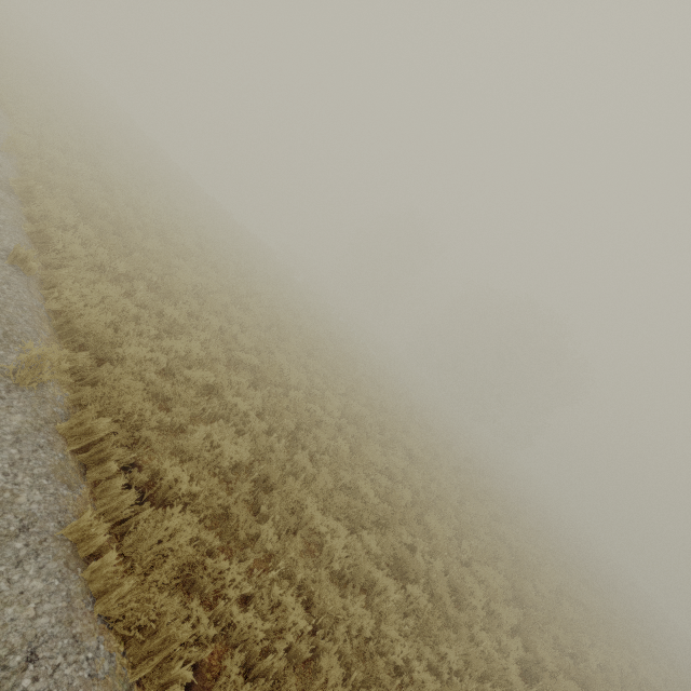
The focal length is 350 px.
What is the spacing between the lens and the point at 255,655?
397 cm

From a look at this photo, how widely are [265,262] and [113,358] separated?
798 inches

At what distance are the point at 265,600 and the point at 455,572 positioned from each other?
637 cm

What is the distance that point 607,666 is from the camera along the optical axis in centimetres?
1187

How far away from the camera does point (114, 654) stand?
118 inches

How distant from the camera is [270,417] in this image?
8078 mm

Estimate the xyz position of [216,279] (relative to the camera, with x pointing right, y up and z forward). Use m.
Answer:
(-5.23, 2.69, 14.01)

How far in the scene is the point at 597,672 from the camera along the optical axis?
36.2 ft

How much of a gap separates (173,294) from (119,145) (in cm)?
1665

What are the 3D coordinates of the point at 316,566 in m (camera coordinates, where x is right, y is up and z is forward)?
(-0.50, -3.85, 6.03)

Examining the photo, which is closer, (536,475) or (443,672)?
(443,672)

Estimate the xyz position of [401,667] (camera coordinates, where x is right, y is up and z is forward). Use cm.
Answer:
(87, -506, 542)

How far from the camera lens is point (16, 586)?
2.72 m

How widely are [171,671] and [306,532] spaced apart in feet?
10.6

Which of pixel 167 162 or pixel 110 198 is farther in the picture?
pixel 167 162

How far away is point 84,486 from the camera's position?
3953mm

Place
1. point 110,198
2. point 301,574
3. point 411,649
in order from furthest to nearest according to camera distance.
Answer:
1. point 110,198
2. point 411,649
3. point 301,574

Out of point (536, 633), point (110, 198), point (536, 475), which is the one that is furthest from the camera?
point (536, 475)

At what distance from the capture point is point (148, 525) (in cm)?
398

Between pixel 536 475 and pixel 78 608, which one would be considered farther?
pixel 536 475

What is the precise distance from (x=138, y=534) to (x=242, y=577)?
4.33 feet

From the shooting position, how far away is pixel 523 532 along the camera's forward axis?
739 inches
